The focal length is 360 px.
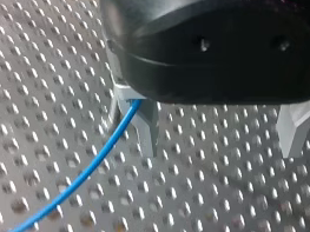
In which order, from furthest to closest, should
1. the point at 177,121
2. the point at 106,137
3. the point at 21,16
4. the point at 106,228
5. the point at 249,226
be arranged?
1. the point at 21,16
2. the point at 177,121
3. the point at 106,137
4. the point at 249,226
5. the point at 106,228

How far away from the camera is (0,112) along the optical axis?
0.27 m

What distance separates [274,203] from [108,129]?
0.449 ft

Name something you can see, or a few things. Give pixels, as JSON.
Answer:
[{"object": "cable", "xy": [75, 186]}]

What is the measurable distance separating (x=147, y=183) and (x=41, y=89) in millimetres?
113

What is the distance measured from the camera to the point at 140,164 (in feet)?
0.85

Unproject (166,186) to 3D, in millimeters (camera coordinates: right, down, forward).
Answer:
(8, 50, 252)

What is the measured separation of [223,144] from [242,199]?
0.05 metres

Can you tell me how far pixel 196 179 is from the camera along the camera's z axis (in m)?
0.26

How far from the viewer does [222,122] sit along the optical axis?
310 millimetres

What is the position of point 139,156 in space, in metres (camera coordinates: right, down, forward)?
(-0.011, 0.030, 0.265)

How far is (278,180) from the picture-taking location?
278 mm

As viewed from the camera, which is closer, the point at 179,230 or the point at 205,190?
the point at 179,230

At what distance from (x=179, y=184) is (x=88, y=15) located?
0.20 meters

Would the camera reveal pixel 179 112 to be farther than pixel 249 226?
Yes

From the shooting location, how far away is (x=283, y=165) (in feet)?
0.95

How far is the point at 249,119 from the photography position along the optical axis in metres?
0.32

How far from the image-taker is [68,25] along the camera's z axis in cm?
34.9
